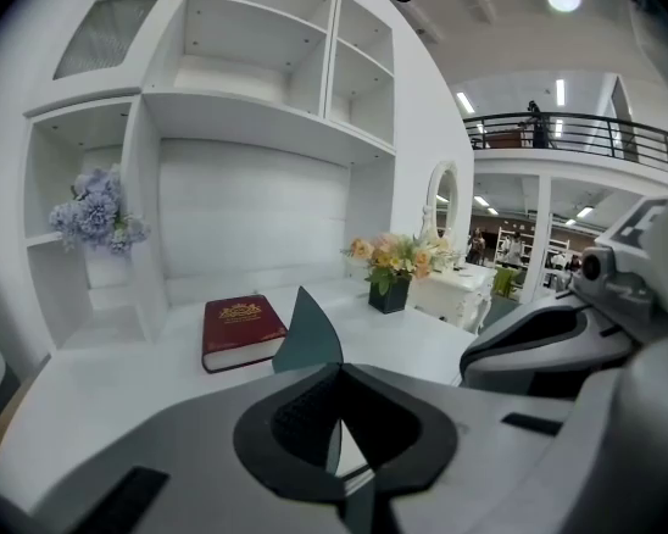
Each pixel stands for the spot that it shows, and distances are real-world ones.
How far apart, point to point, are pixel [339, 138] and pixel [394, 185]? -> approximately 24.2 cm
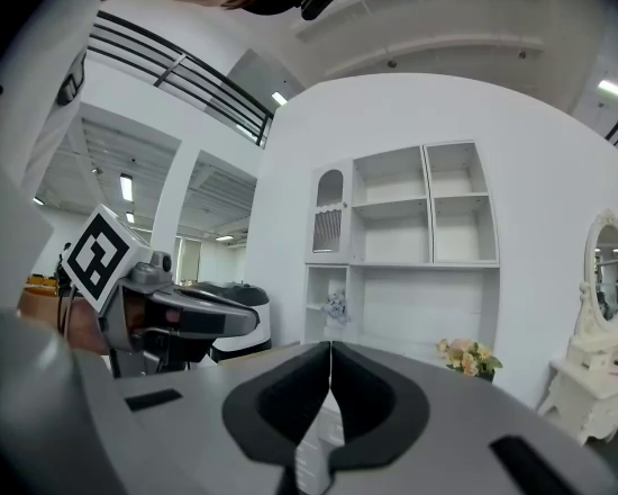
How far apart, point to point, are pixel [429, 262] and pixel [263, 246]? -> approximately 152.1 cm
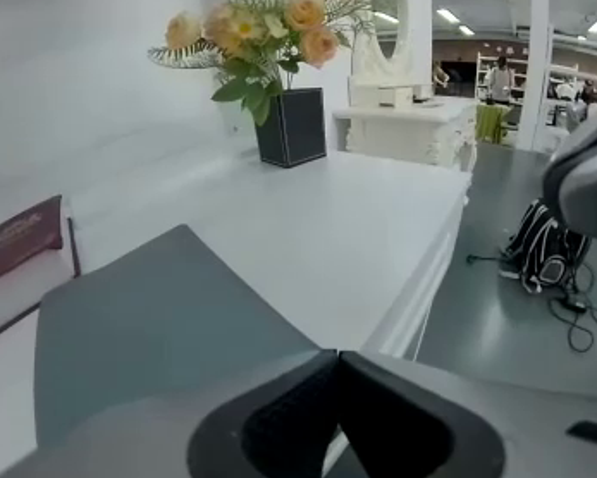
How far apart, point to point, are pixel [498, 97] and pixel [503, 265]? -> approximately 433.2 cm
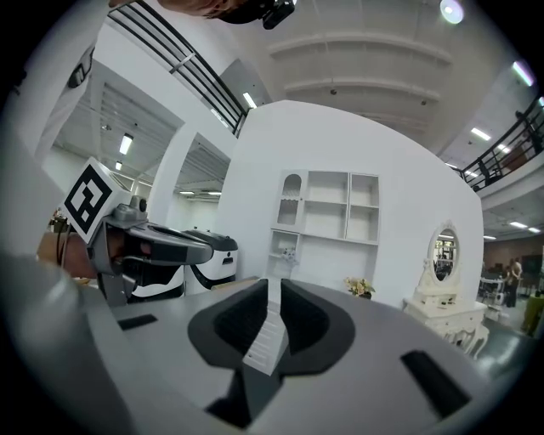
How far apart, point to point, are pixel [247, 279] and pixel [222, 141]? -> approximately 213.8 cm
